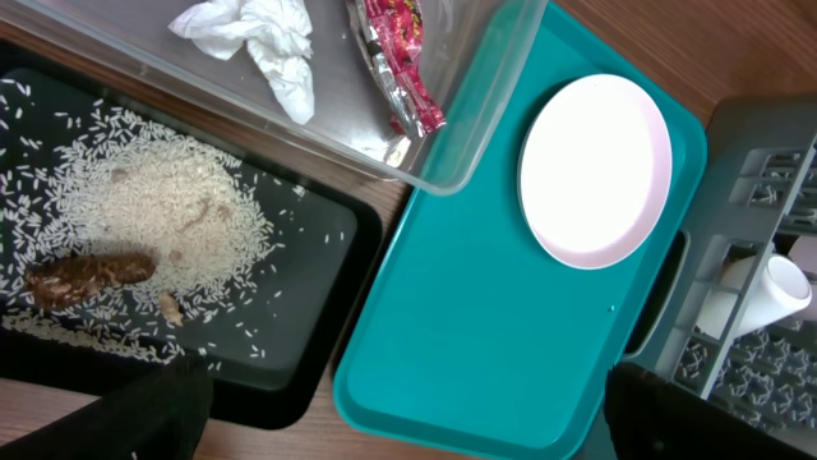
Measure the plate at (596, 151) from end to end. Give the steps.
Physical size ~ 18.6 cm
Opposite edges: (594, 76), (594, 268)
Size in pixels = 268 - 76 = 192 px
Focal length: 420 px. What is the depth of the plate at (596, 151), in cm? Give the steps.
Depth = focal length * physical size / size in pixels = 420 * 18.6 / 192 = 40.7 cm
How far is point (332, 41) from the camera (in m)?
0.312
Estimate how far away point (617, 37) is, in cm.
41.0
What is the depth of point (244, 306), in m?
0.321
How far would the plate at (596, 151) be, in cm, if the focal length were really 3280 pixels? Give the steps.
Depth = focal length * physical size / size in pixels = 3280 * 18.6 / 192 = 317.8 cm
